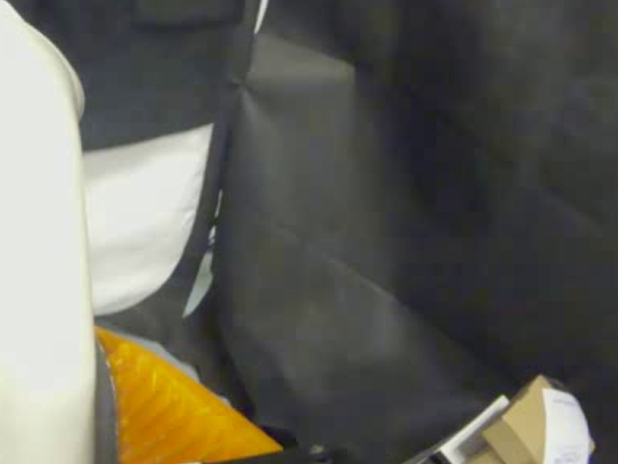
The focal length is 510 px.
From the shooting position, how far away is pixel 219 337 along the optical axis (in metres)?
1.347

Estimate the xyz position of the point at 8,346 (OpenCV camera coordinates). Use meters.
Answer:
(-0.058, 0.030, 0.091)

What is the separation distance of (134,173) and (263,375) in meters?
0.975

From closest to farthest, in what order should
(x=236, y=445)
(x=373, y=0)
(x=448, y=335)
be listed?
(x=236, y=445), (x=373, y=0), (x=448, y=335)

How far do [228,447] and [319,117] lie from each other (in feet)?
2.949

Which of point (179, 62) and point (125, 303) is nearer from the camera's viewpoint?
point (179, 62)

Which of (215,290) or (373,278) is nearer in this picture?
(373,278)

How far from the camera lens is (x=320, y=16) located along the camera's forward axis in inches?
34.41

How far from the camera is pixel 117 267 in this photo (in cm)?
38.7

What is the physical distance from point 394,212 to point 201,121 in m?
0.606

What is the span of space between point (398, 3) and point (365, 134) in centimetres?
26.2

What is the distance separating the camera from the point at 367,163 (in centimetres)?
92.3

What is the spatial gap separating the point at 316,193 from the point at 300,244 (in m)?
0.128

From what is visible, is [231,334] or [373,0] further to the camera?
[231,334]

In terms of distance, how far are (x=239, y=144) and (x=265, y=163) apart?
0.077 m

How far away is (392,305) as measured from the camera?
97.1cm

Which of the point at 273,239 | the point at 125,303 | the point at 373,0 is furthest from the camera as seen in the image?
the point at 273,239

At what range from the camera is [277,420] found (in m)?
1.219

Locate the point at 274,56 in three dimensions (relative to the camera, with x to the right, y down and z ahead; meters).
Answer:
(-0.051, -0.382, 0.956)

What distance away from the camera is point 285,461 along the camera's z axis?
0.286 feet

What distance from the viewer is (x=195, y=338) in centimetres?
142.5

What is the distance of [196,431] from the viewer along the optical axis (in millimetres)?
101

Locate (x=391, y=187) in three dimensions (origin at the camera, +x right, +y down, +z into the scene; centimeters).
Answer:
(15.0, -8.0, 91.0)
